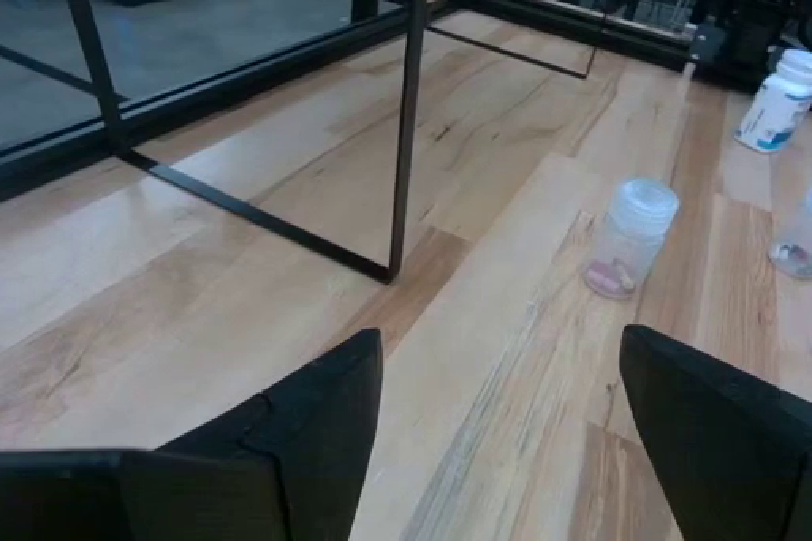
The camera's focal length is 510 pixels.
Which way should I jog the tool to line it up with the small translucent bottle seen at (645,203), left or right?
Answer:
right
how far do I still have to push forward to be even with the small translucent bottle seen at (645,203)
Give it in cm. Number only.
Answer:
15.9
